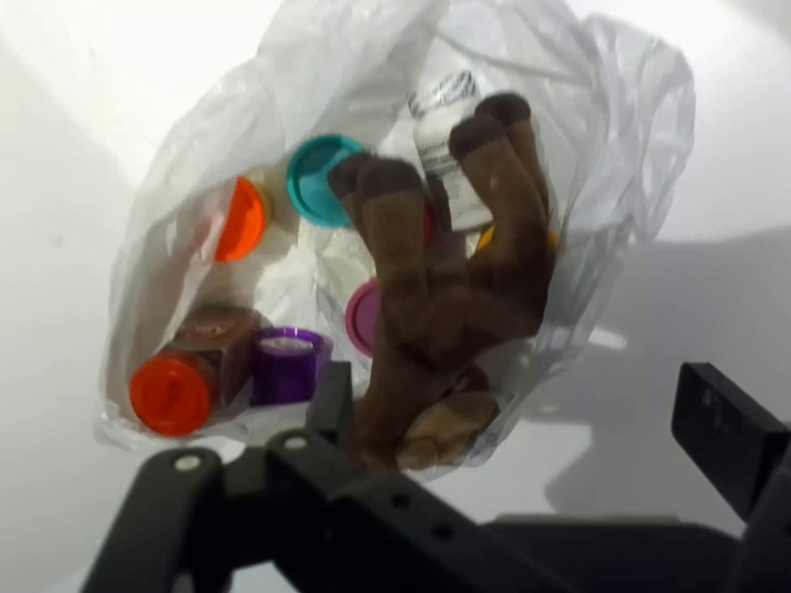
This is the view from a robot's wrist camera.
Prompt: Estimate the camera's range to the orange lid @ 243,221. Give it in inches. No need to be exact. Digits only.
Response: 14

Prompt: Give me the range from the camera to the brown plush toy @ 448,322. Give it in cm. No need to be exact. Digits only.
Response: 27

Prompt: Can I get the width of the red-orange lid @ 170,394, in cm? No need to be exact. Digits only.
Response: 4

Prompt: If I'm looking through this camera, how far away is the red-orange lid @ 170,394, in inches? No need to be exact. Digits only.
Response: 12

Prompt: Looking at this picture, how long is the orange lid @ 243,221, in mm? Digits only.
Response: 44

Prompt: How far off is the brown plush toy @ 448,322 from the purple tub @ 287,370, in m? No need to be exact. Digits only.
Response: 0.15

